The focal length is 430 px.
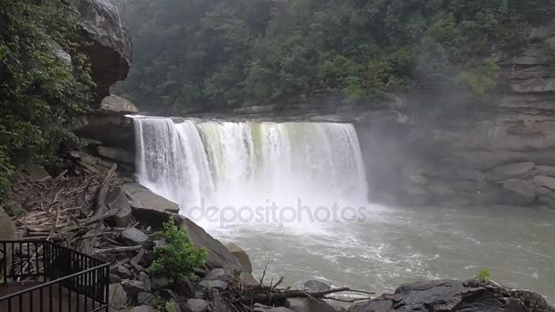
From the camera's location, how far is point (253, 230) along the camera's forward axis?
1247cm

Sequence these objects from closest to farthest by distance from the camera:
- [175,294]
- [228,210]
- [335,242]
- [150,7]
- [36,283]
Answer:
[36,283]
[175,294]
[335,242]
[228,210]
[150,7]

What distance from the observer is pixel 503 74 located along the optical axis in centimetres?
1853

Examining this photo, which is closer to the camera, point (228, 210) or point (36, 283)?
point (36, 283)

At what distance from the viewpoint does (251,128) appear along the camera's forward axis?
16188mm

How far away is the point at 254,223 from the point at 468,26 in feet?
45.1

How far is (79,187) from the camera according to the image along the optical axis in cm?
773

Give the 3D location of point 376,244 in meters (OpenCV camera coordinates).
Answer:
(2.72, 2.42, 11.77)

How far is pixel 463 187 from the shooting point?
18359mm

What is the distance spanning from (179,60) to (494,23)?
21858mm

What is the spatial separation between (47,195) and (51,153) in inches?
28.4

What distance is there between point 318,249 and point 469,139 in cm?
1072

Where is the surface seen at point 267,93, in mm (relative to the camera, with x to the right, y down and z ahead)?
(-623, -3713, 25469)

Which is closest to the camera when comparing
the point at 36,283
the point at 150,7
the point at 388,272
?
the point at 36,283

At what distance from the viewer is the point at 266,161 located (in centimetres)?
1642

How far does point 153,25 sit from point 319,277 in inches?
1176

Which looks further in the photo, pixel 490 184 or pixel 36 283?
pixel 490 184

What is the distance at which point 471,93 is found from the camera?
59.6ft

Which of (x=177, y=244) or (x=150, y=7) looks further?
(x=150, y=7)

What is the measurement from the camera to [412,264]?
33.7 ft

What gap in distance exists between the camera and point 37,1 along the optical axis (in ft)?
20.3

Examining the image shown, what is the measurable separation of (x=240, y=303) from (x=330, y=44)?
2103cm

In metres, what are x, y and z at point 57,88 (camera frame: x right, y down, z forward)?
(-2.97, -0.90, 5.78)
